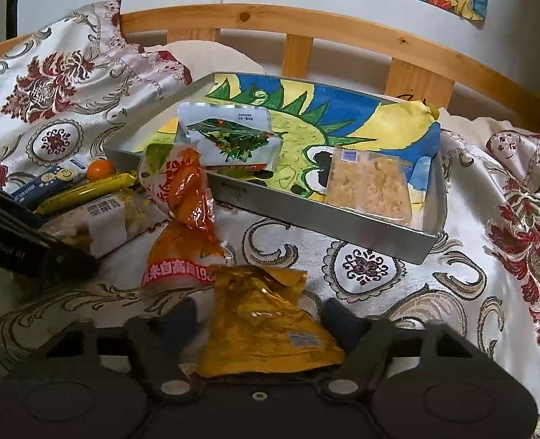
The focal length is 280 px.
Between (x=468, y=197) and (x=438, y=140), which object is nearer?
(x=468, y=197)

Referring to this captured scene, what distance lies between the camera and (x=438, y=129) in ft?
0.955

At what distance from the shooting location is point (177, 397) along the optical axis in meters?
0.048

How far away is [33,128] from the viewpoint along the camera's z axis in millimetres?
263

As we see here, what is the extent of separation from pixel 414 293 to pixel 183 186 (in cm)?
17.4

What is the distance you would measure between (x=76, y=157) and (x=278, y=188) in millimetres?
243

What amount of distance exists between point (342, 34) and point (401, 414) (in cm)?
51.4

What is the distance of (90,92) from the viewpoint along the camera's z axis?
0.370 metres

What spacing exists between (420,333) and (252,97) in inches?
16.12

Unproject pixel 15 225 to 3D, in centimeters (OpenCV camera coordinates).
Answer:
(-12.5, 0.1, 9.9)

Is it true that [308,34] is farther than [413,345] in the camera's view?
Yes

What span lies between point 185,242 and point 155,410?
15.9cm

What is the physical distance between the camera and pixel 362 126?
358 millimetres

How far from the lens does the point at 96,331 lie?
0.072m

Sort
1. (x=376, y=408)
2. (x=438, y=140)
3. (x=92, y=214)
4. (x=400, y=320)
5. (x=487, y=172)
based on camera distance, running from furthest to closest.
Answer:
(x=438, y=140) → (x=487, y=172) → (x=92, y=214) → (x=400, y=320) → (x=376, y=408)

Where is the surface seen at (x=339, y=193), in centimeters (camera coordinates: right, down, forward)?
(5.9, -2.2, 23.7)

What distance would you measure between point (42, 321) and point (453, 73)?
596 mm

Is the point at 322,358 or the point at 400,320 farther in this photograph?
the point at 400,320

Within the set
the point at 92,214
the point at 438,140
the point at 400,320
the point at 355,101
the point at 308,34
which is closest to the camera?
the point at 400,320

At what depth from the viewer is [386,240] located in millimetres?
204

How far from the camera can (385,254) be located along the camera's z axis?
0.211 metres

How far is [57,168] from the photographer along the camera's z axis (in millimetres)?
253

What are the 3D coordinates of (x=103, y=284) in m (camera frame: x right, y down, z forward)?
(-0.118, 0.044, 0.174)
